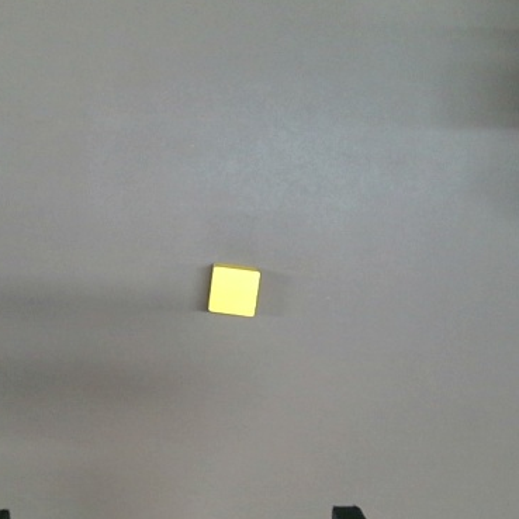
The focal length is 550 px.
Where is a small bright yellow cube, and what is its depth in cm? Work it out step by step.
Position in the image: (235, 283)
Edges: (231, 314), (237, 266)
Size in pixels = √((237 - 231)² + (314 - 266)²) = 48 px
Real size ≈ 5.3 cm
Distance = focal length · real size / size in pixels = 550 · 5.3 / 48 = 60.7 cm
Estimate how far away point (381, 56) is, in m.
0.578
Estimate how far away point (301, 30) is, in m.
0.574
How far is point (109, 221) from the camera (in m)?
0.614
